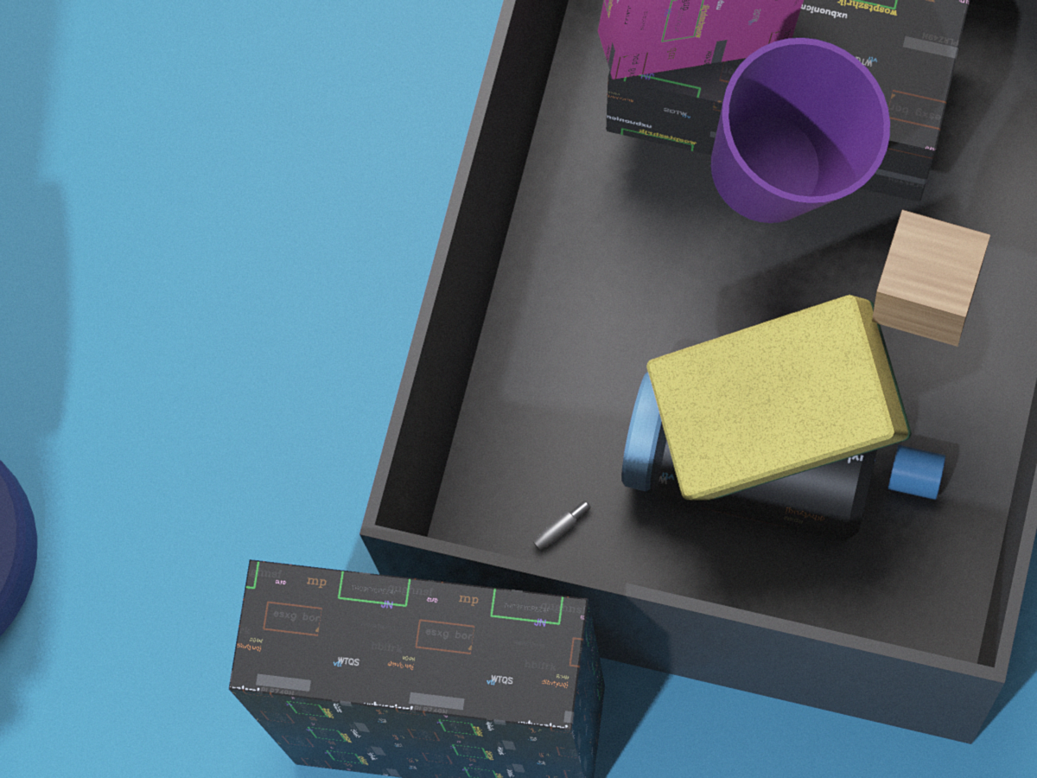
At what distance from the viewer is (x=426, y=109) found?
61.59 inches

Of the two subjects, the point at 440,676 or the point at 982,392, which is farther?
the point at 982,392

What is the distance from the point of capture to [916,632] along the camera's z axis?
1.46 metres

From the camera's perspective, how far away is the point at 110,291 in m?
1.55

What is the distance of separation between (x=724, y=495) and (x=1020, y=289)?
210 millimetres

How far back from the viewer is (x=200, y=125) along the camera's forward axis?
5.152 feet

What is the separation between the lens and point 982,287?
1.51 meters

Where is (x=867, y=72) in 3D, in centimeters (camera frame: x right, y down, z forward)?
(16.5, -15.0, 136.6)

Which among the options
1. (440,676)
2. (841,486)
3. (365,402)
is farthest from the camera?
(365,402)

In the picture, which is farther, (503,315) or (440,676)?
(503,315)

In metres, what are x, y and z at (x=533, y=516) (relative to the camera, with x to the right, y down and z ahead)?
(0.008, 0.066, 1.494)

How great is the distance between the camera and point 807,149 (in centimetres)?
143.0

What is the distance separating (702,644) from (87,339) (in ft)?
1.27

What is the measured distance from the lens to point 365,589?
1.27 metres

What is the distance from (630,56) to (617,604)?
275 millimetres

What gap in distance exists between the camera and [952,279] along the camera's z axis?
1.35 meters

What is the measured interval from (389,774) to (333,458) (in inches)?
6.74
